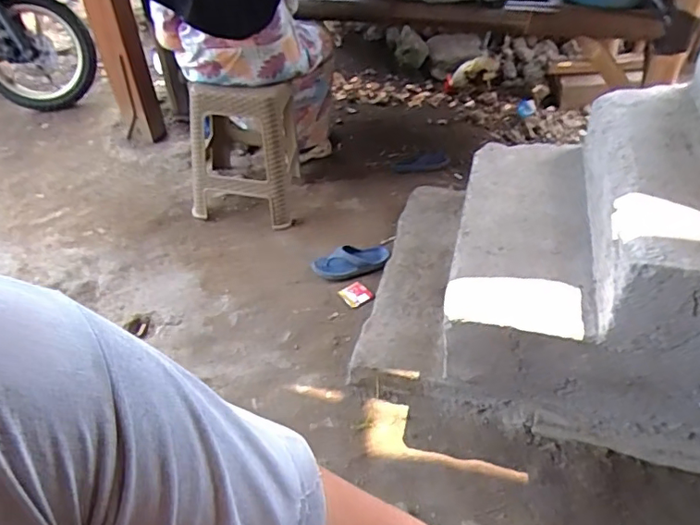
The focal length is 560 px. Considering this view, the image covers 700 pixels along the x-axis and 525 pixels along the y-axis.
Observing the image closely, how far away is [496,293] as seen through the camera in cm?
128.5

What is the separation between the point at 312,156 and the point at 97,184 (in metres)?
0.912

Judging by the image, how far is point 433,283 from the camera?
5.479 feet

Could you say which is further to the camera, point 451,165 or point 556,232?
point 451,165

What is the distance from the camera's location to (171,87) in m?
2.599

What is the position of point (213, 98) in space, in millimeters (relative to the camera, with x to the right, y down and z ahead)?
(-439, -527, 1787)

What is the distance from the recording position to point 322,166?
261.2cm

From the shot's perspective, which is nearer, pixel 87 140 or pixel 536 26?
pixel 536 26

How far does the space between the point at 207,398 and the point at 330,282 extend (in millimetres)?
1526

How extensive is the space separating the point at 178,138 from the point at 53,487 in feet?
7.762

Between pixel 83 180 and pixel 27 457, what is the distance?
2.329m

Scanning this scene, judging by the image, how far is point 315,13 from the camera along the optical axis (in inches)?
86.48

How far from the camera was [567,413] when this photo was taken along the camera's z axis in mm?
1298

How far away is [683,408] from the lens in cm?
120.7

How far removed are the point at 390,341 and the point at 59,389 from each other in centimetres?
132.1

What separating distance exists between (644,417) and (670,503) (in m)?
0.181

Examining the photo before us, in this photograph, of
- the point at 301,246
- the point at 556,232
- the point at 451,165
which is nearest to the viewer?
the point at 556,232

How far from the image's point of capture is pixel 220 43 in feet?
5.489

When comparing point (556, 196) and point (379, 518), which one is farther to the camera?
point (556, 196)

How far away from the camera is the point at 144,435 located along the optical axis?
0.243 metres

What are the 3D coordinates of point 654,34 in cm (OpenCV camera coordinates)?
(111.3, -83.4, 203.7)

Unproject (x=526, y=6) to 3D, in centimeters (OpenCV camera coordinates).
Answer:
(64.0, -93.0, 201.9)

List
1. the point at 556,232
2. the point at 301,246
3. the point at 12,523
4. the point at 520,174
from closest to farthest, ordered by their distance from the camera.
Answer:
the point at 12,523 < the point at 556,232 < the point at 520,174 < the point at 301,246
